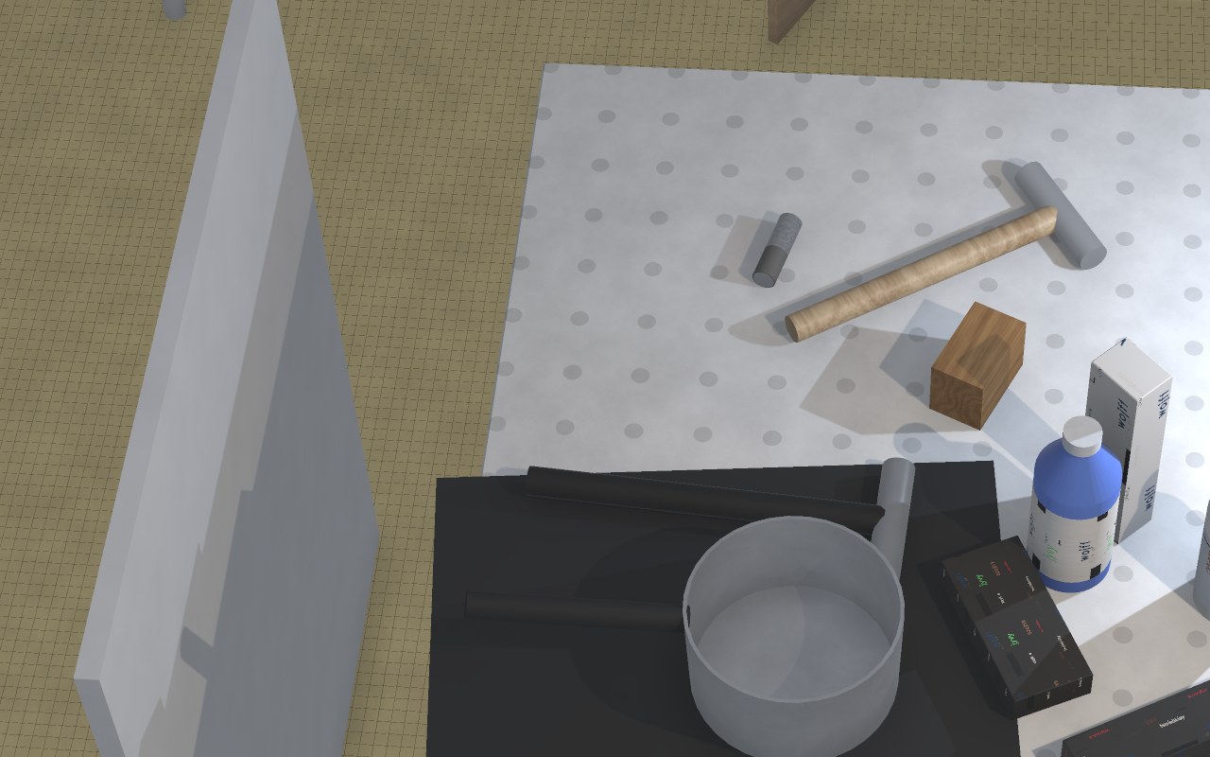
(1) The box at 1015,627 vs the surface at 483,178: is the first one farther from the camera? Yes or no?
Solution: No
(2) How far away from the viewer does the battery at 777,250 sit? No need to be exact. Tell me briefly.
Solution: About 2.7 m.
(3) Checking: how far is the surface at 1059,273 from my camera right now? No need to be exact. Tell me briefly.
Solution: About 2.7 m from the camera.
